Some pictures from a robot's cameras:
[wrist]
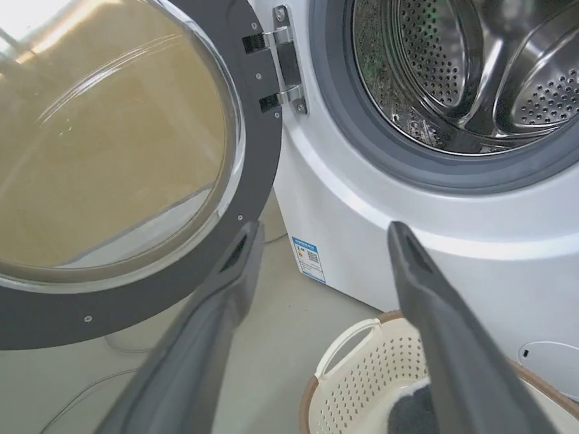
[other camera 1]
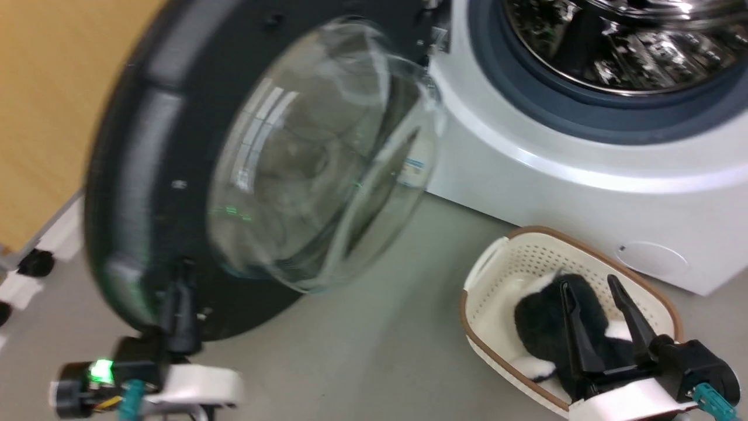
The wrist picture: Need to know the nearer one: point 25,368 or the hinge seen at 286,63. hinge seen at 286,63
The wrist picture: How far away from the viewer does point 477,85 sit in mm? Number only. 600
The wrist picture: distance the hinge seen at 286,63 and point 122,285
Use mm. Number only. 350
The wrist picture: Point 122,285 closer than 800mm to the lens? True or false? True
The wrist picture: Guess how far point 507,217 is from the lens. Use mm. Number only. 332
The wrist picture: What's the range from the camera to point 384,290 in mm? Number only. 544
